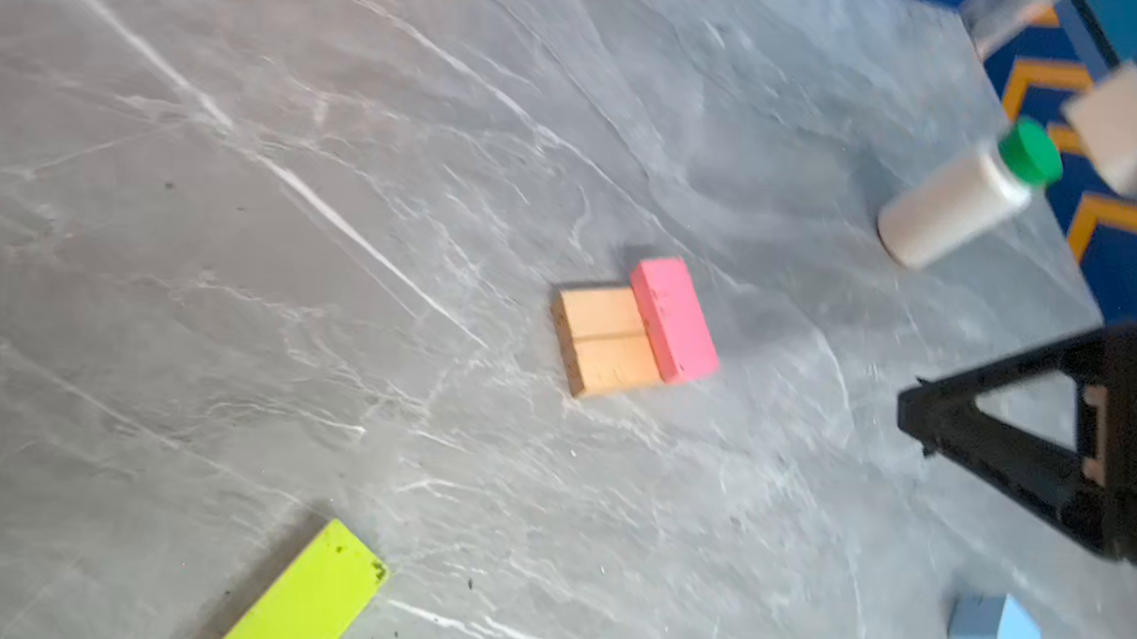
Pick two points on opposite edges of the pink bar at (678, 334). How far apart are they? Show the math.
True size ≈ 6.3 cm
Opposite edges: (653, 259), (694, 379)
Apparent size = √((694 − 653)² + (379 − 259)²) = 127 px
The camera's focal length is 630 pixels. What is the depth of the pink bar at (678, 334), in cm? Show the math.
Distance from the camera = focal length × true size / apparent size = 630 × 6.3 / 127 = 31.3 cm
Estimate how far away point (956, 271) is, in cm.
50.8
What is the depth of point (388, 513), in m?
0.263
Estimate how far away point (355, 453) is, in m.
0.266
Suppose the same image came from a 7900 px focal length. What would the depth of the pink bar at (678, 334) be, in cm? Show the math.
Distance from the camera = focal length × true size / apparent size = 7900 × 6.3 / 127 = 391.9 cm
